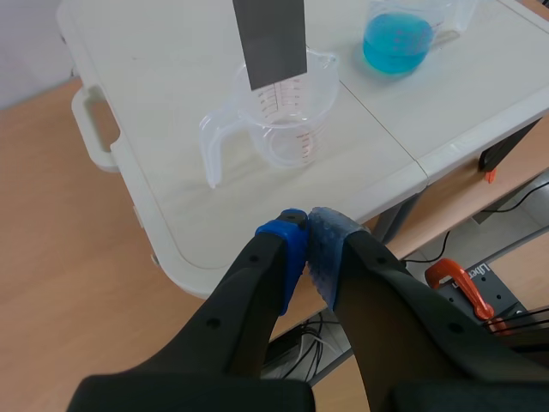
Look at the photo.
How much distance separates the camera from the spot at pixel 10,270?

About 0.557 m.

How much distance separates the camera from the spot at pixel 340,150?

About 0.360 m.

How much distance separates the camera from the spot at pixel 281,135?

About 0.291 m.

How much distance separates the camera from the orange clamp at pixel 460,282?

About 0.472 m.

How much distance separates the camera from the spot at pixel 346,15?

About 0.448 m.

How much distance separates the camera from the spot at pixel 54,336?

About 0.509 m.

